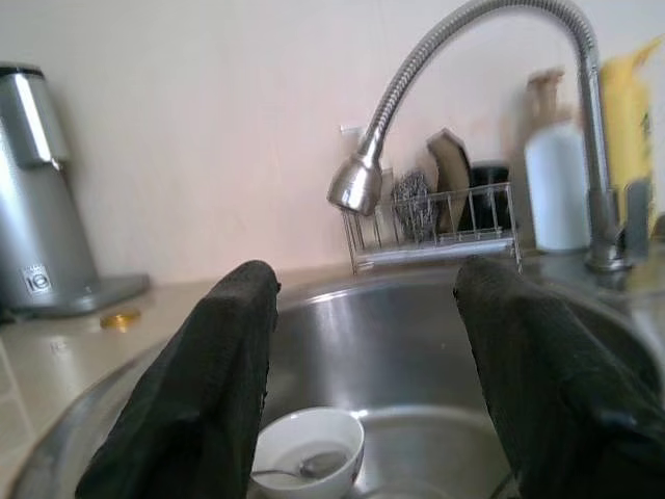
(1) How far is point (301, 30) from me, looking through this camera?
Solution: 22.7 inches
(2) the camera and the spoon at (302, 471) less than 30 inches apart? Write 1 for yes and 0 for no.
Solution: 1
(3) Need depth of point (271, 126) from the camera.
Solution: 24.5 inches
